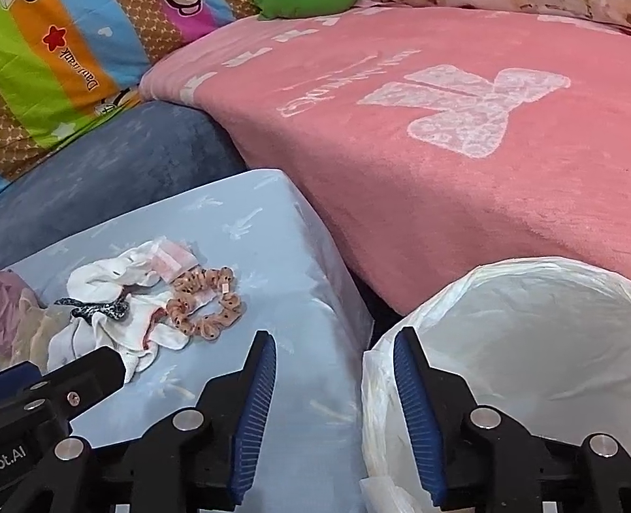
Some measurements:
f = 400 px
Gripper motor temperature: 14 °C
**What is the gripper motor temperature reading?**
14 °C

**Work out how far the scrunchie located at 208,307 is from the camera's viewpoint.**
36.6 cm

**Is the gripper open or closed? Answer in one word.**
Open

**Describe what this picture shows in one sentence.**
A black gripper with blue finger pads is in front of a light blue surface holding a scrunchie and a pile of small cloth items, with a bin lined with a white bag on the right and a pink blanket with a white bow design behind.

